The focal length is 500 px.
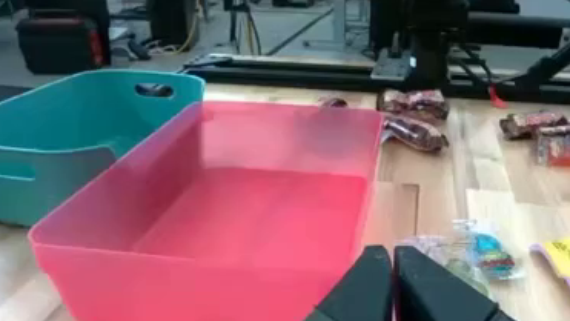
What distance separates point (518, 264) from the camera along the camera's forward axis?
1.137 ft

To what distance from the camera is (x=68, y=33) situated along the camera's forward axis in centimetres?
404.1

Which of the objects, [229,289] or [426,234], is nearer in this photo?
[229,289]

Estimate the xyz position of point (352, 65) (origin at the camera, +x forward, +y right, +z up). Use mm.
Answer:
(809, 112, 154)

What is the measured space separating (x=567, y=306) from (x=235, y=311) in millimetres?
214

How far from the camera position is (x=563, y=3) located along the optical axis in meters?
1.034

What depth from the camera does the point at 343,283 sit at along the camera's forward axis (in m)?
0.083

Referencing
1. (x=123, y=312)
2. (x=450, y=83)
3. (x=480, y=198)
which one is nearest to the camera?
(x=123, y=312)

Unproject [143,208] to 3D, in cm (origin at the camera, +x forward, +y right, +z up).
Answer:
(40.8, -11.0, -3.8)

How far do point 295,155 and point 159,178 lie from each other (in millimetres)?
136

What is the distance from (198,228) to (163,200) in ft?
0.146

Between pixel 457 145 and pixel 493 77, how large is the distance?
227 millimetres

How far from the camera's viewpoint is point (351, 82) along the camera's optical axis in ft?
2.429

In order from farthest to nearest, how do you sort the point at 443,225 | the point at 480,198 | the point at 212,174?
the point at 212,174, the point at 480,198, the point at 443,225

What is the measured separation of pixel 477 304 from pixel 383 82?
67.5 cm

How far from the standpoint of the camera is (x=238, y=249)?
387 millimetres

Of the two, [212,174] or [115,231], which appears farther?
[212,174]

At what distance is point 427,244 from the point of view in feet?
1.227

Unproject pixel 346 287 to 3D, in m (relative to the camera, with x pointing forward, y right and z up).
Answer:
(0.080, 0.010, -0.021)

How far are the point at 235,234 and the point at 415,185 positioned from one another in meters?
0.179

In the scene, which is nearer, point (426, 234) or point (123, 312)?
point (123, 312)

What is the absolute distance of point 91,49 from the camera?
4.101 meters

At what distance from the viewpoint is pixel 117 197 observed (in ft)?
1.231
